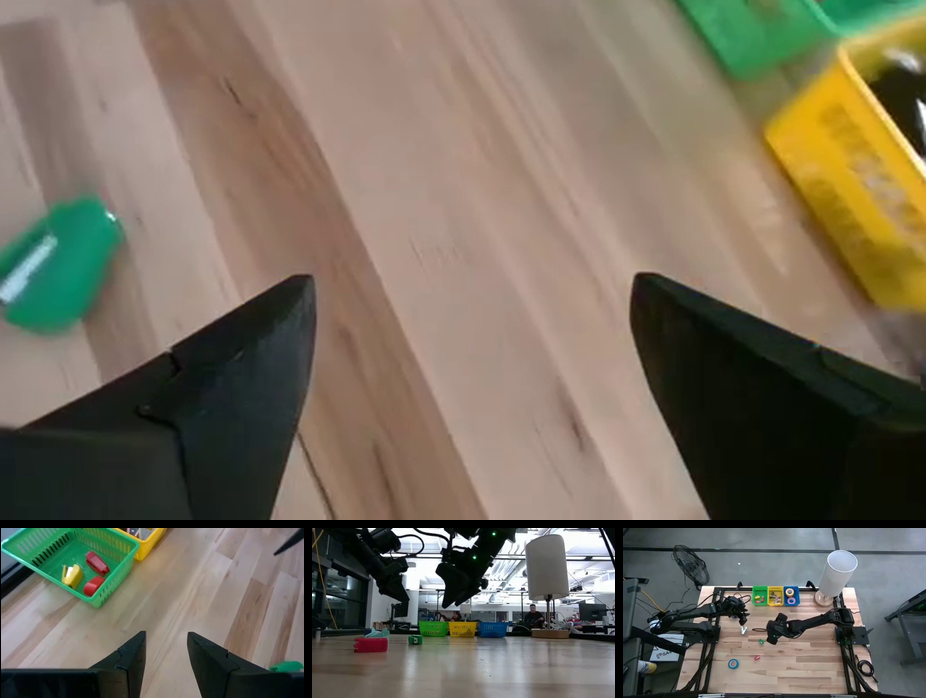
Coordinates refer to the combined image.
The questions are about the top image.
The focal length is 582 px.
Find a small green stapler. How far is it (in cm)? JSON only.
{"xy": [46, 264], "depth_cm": 16.1}
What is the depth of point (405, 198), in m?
0.211
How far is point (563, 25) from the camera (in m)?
0.258
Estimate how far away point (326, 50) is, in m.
0.225
